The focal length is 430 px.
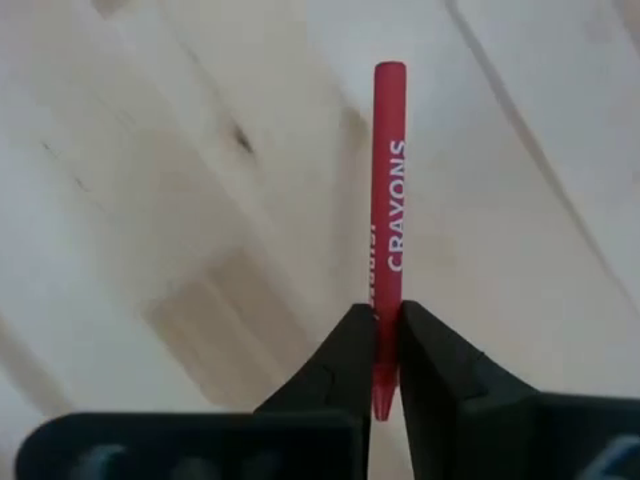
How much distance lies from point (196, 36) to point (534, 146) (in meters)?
0.107

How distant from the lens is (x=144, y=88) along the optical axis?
124 millimetres

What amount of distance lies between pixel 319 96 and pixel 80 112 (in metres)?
0.068

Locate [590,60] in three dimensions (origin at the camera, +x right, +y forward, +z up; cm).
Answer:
(8.4, 13.1, 5.6)

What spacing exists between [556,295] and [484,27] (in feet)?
0.292

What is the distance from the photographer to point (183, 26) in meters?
0.122

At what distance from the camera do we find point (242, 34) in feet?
0.406

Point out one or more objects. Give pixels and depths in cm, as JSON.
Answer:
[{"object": "red crayon", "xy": [388, 174], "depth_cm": 9.5}]

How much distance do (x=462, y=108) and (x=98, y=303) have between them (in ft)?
0.411

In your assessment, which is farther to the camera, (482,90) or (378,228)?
(482,90)

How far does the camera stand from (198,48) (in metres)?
0.123

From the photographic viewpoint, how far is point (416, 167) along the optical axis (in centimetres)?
13.3

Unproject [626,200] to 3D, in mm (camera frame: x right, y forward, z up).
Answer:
(102, 139, 13)

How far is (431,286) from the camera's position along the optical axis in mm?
139

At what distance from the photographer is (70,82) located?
4.82 inches

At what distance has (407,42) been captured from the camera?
0.127 meters
